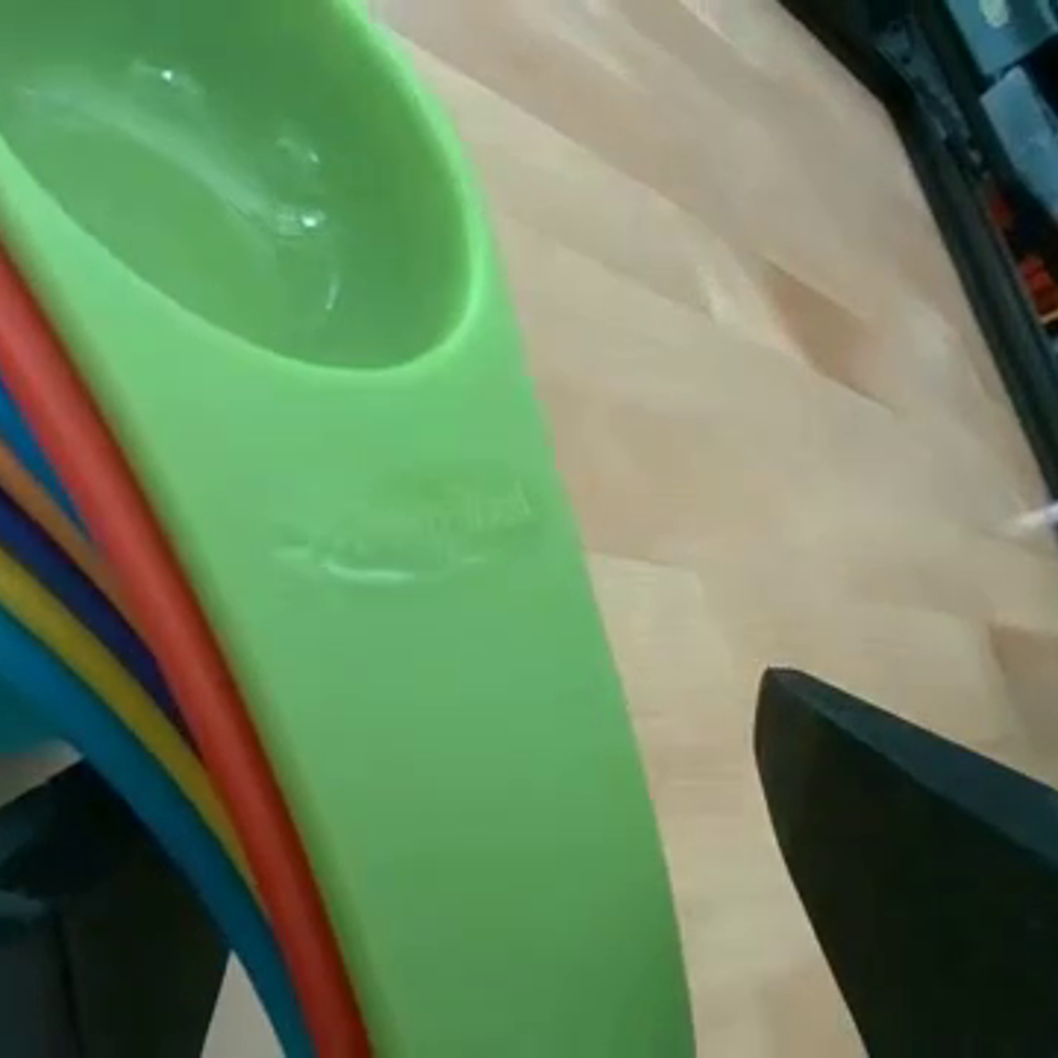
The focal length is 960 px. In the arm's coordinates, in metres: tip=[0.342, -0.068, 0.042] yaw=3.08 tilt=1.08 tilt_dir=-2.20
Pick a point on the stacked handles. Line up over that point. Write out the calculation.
Stacked handles: at (445, 677)
Spot straight below the gripper: (262, 778)
Offset right in the picture ~ -0.034 m (measured parallel to the ground, though from here the point appears right of the landing spot)
Offset up in the picture ~ -0.011 m (measured parallel to the ground, though from here the point appears above the landing spot)
Picture right, in the arm's axes = (cos(yaw), sin(yaw)) = (cos(3.08), sin(3.08)) = (-0.998, 0.062)
Picture up, in the arm's axes = (-sin(yaw), cos(yaw)) = (-0.062, -0.998)
Move = offset right * picture right + offset up * picture up = -0.034 * (-0.998, 0.062) + (-0.011) * (-0.062, -0.998) = (0.035, 0.009) m
New position = tip + move = (0.342, -0.068) + (0.035, 0.009) = (0.377, -0.059) m
Length of the move = sqrt(0.035**2 + 0.009**2) = 0.036 m
Already lined up (within 0.02 m)? 0.036 >= 0.02, so no
